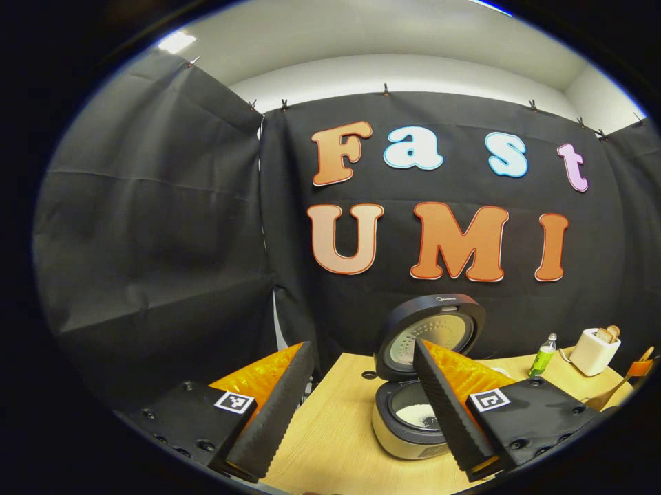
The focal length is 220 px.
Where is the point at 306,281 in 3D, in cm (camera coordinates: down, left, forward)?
(18.8, 11.9, 106.3)

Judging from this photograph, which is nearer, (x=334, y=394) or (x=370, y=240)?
(x=334, y=394)

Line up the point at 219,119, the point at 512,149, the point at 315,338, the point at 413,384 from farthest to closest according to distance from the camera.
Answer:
the point at 315,338 → the point at 219,119 → the point at 512,149 → the point at 413,384

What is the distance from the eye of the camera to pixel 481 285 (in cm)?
64.7

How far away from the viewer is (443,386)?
0.076 m

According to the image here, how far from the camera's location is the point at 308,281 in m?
1.063

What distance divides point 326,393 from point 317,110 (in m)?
1.364

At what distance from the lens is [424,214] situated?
0.731 metres

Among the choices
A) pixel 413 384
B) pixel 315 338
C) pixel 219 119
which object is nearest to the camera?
pixel 413 384

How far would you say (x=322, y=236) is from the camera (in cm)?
95.0

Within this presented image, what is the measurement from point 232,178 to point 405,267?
32.97 inches

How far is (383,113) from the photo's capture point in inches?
30.20

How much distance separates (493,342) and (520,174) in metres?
0.760

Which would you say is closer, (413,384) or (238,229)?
(413,384)

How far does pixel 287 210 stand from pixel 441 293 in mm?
795

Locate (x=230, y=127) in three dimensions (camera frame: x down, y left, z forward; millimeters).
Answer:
(-633, 491, 814)

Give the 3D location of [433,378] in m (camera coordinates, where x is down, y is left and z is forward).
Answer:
(0.083, -0.054, 0.091)

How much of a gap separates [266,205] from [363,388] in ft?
3.215

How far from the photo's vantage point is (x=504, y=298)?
607mm

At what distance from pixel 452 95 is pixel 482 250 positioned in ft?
2.502

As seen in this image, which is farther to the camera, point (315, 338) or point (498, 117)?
point (315, 338)

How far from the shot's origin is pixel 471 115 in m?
0.598

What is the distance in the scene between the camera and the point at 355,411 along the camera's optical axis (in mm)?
457
